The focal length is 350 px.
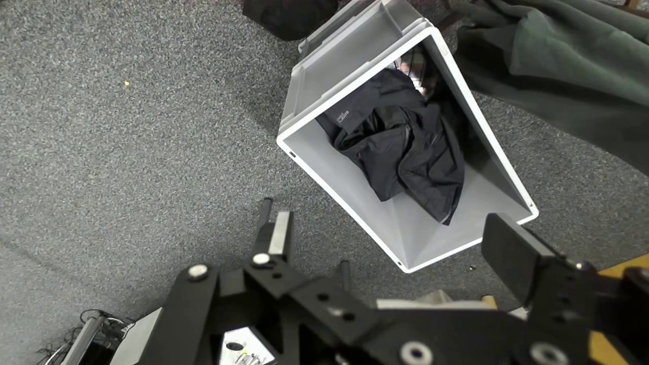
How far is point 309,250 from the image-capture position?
2.074 metres

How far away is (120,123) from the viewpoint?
1582 millimetres

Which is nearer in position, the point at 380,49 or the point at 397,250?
the point at 380,49

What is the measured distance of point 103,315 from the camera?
8.266 ft

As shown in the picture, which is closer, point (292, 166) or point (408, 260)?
point (408, 260)

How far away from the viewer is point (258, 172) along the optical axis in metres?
1.733

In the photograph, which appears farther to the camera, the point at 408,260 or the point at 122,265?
the point at 122,265

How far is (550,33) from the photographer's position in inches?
20.64

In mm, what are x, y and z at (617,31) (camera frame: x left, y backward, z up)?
(-380, -443, 192)

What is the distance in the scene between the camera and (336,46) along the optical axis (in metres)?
1.025

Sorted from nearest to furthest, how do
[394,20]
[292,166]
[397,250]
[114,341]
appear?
[394,20], [397,250], [292,166], [114,341]

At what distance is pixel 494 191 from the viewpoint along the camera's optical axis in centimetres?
102.2

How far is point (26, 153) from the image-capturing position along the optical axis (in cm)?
169.3

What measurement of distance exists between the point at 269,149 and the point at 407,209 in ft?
2.439

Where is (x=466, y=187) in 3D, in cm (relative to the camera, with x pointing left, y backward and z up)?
(-47.0, -110.7, -1.7)

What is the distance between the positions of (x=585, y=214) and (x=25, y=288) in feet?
11.437

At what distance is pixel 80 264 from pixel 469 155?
2339mm

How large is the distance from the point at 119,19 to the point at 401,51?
3.882ft

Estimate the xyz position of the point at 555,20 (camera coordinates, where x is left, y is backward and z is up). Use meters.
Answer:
(-0.369, -0.543, 0.254)

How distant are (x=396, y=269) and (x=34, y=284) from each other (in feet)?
7.847

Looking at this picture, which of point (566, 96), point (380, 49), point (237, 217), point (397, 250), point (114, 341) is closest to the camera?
point (566, 96)

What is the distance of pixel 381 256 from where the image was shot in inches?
82.42

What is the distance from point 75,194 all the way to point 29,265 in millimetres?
802
